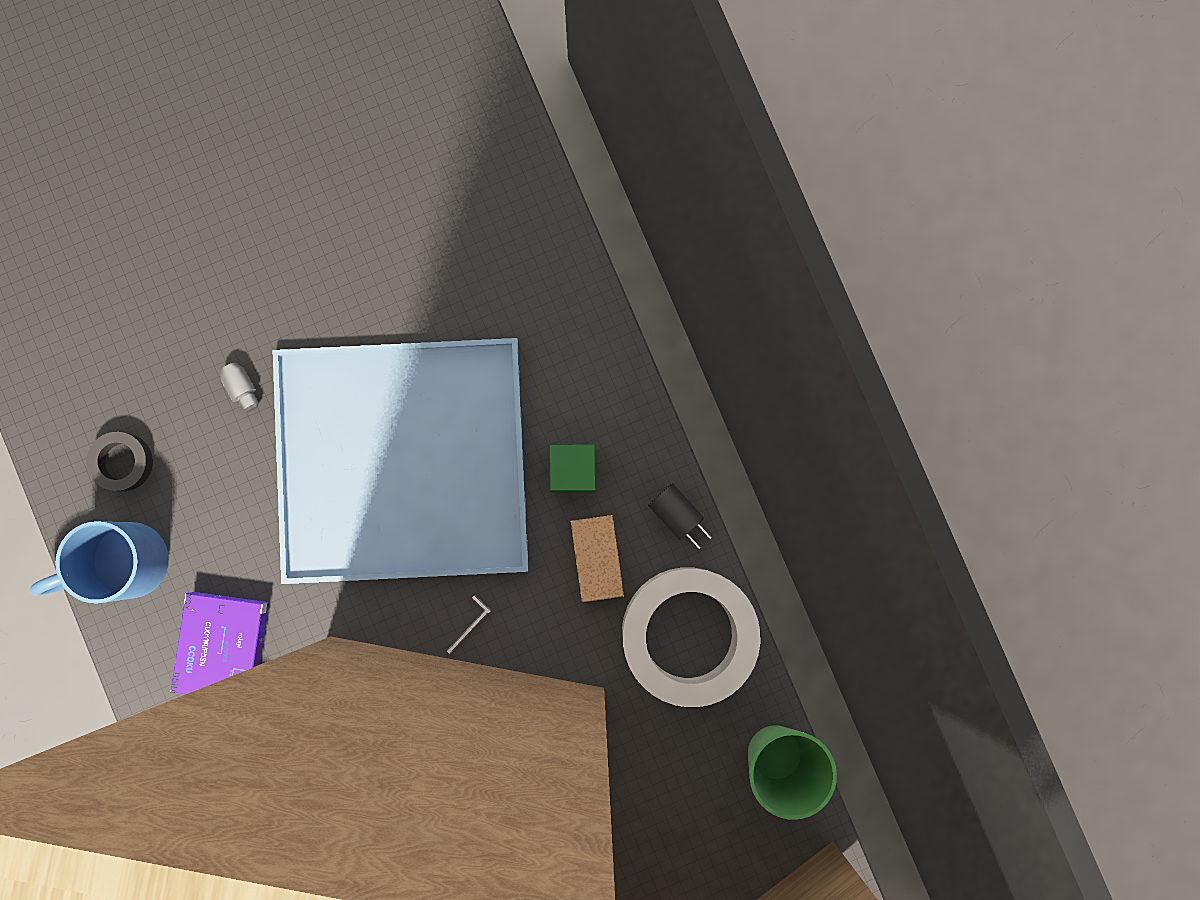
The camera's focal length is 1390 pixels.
Find the depth of point (453, 382). (in meters) Number only.
1.21
Find the distance between the block near (572, 468) and the camera. (in meters) Number only.
1.17
At what distance from the camera does the box near (217, 639) appear? (in meters) Number only.
1.17
Measure the box near (217, 639) to the mug near (107, 562), straight line. (in meters) Number only.
0.12
How much distance separates the camera from point (317, 450)? (in meters) Number only.
1.21
Camera distance of point (581, 685)? (in meters) Number only.
1.18
